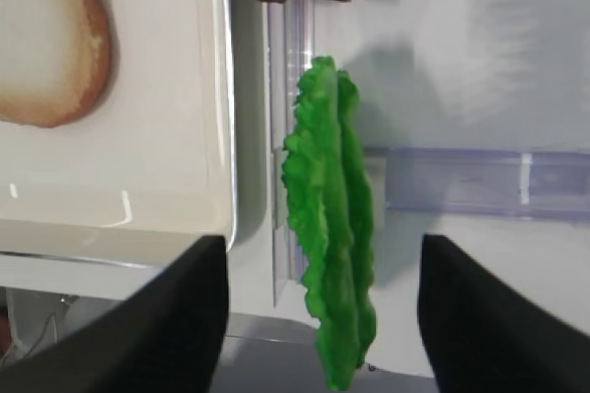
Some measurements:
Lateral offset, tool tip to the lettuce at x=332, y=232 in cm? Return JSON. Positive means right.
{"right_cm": 0.3}

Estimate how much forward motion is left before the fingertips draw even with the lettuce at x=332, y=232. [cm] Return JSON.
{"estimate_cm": 4.0}

